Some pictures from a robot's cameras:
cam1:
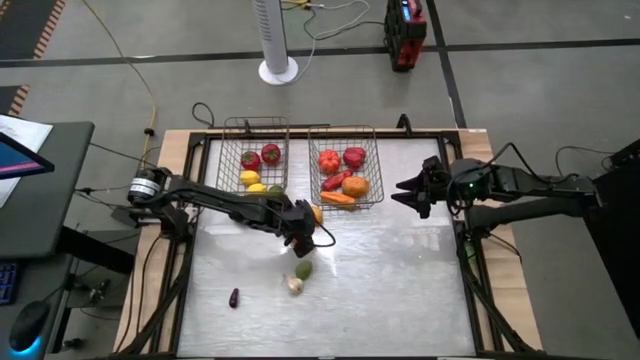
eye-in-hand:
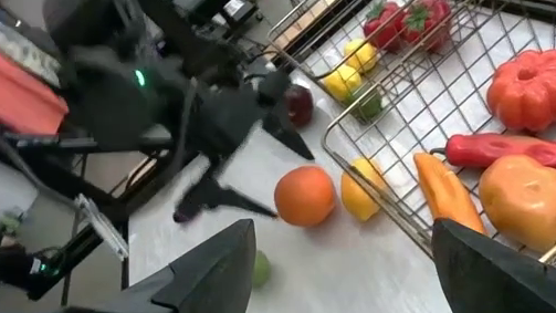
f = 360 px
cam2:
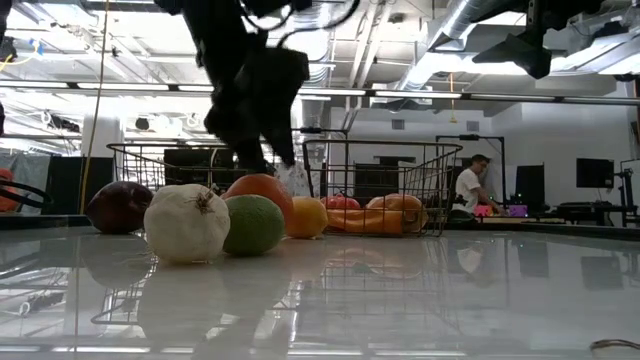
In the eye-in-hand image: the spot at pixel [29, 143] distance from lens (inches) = 25.4
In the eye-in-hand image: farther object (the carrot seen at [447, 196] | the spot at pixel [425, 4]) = spot at pixel [425, 4]
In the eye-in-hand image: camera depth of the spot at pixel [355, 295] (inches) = 14.4
